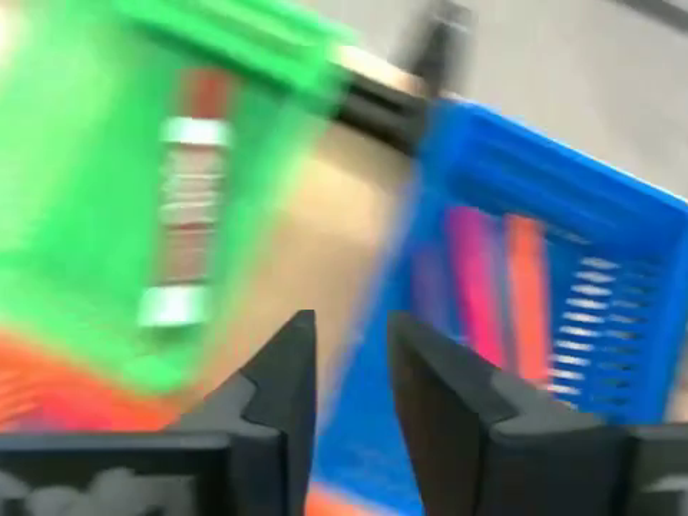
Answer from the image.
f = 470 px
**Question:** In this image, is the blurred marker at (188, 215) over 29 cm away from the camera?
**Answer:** no

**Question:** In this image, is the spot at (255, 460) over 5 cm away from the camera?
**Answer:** no

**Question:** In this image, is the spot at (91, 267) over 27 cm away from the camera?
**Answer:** no

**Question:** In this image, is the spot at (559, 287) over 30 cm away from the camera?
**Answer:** no

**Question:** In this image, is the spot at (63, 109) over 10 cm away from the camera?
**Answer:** yes

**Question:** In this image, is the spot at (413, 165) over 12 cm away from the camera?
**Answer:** yes

